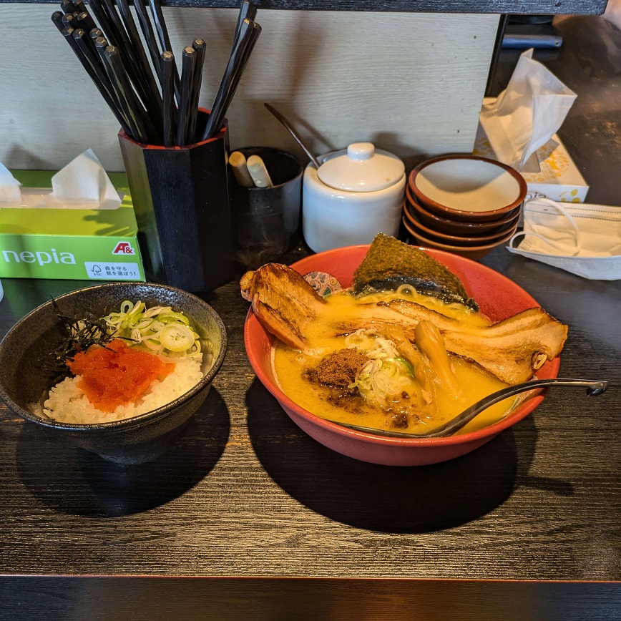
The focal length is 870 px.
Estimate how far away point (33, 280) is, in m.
0.77
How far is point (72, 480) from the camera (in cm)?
61.3
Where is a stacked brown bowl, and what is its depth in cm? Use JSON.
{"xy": [463, 204], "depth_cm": 79.5}
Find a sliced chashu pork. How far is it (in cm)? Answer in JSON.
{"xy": [461, 338], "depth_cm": 66.1}
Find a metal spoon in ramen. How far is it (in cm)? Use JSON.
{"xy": [483, 406], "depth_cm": 58.6}
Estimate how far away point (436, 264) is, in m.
0.70
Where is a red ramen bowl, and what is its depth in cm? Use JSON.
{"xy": [385, 447], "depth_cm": 56.6}
